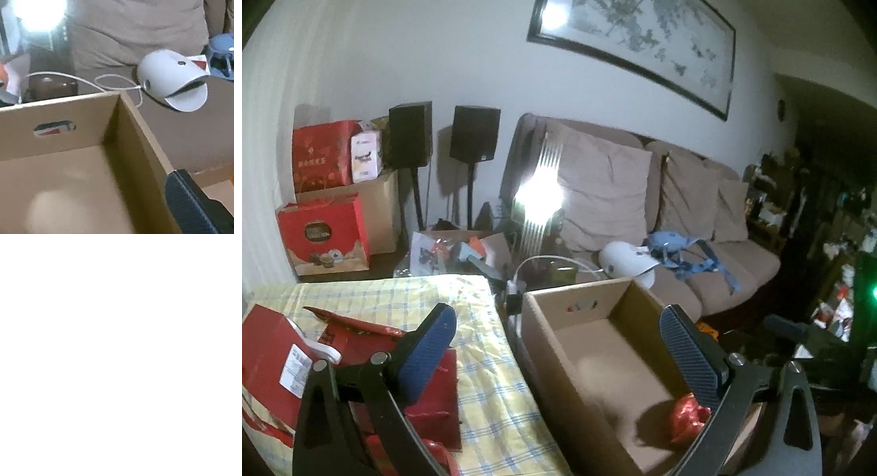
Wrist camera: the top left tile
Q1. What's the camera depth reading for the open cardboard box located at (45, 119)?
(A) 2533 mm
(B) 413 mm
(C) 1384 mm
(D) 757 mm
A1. B

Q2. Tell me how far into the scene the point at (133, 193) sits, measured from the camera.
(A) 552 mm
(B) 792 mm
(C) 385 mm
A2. C

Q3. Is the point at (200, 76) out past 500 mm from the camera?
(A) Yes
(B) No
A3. A

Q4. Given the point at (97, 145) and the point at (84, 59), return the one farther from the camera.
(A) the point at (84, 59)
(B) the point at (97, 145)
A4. A

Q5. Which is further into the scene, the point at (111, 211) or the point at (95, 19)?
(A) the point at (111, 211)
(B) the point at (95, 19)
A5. B

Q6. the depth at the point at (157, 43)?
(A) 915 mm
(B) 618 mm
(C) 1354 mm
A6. A

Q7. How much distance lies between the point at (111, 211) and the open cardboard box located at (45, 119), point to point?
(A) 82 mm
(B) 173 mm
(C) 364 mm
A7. B

